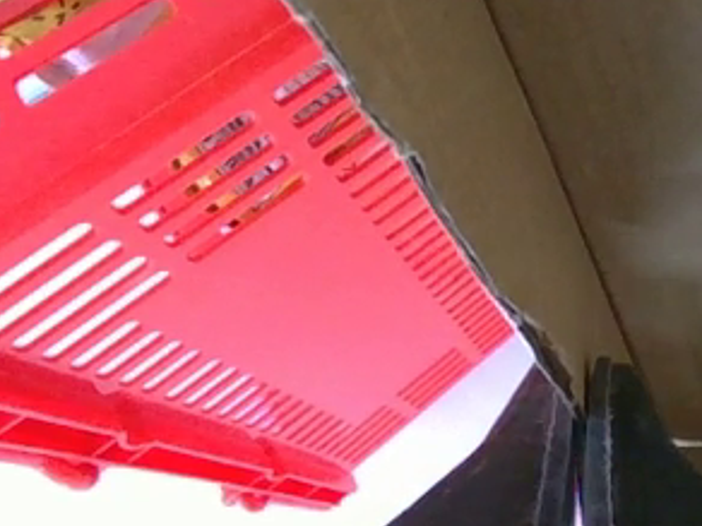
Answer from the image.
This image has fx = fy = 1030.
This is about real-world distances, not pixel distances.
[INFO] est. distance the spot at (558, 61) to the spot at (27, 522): 28 inches.
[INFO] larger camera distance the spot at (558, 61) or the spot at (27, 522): The spot at (27, 522).
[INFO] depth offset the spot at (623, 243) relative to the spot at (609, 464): 2 inches.
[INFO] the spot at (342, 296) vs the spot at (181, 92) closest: The spot at (181, 92).
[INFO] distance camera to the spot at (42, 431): 13 inches.
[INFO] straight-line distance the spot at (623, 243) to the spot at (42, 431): 9 inches.
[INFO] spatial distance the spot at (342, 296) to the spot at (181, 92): 6 inches.
